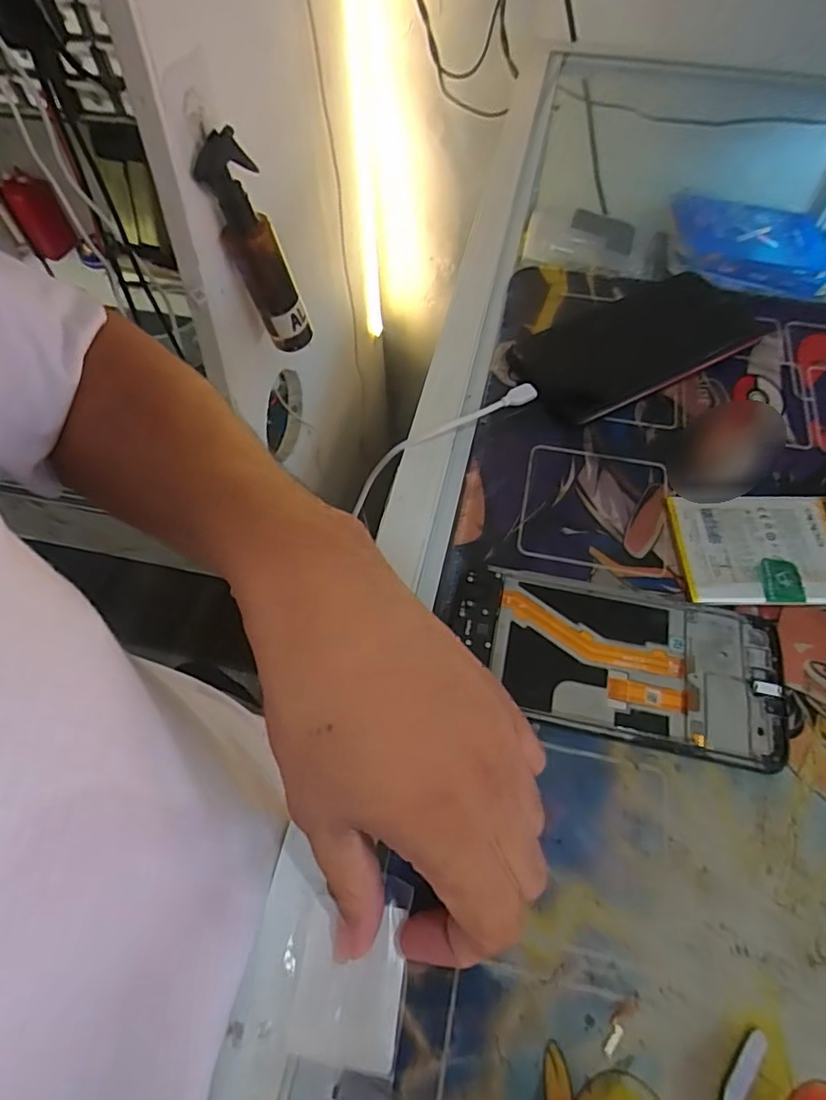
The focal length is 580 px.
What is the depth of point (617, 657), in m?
0.268
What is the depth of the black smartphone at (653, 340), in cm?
37.0
